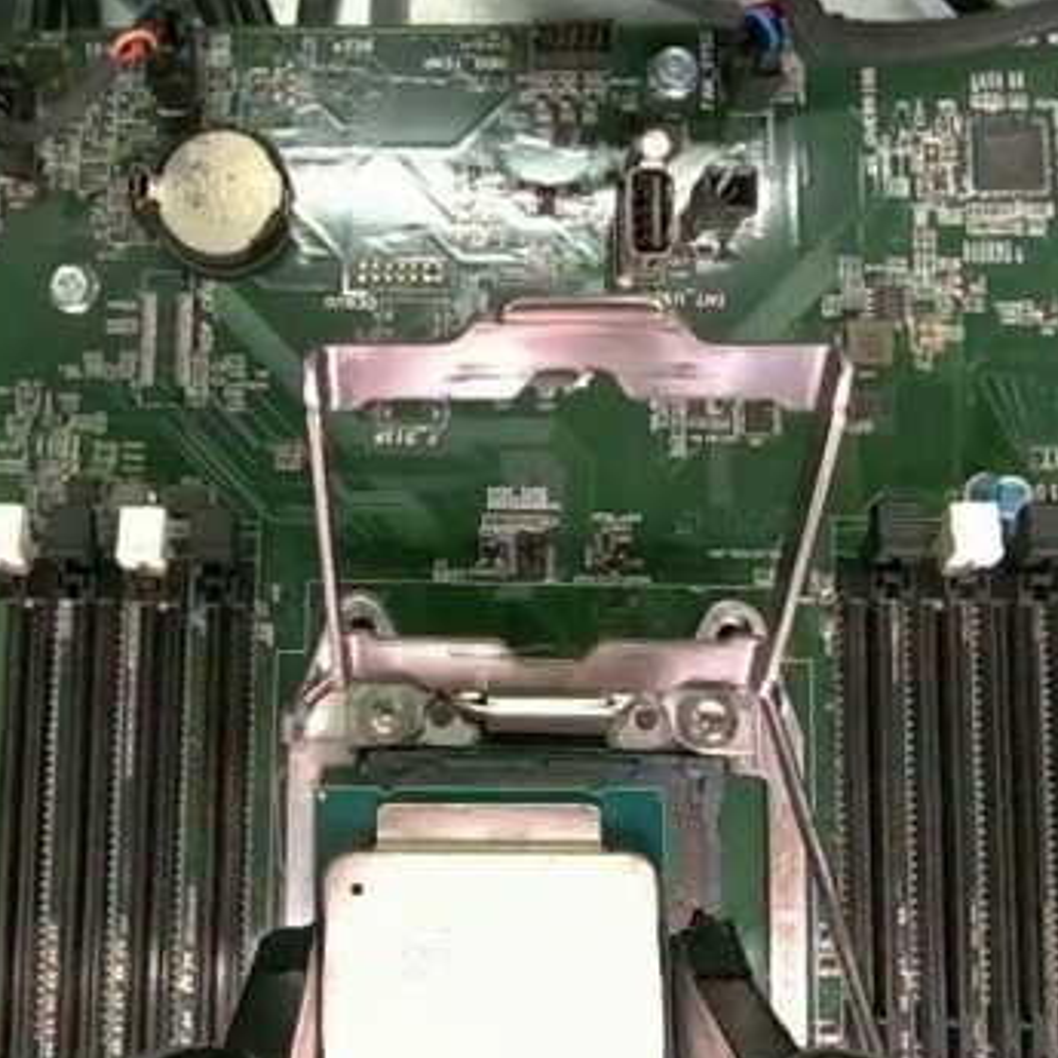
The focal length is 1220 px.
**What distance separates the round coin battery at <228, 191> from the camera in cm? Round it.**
19 cm

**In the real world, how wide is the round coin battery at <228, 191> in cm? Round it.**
2 cm

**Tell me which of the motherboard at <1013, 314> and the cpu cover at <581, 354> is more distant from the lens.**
the motherboard

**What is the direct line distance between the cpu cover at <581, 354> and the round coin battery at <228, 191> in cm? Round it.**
8 cm

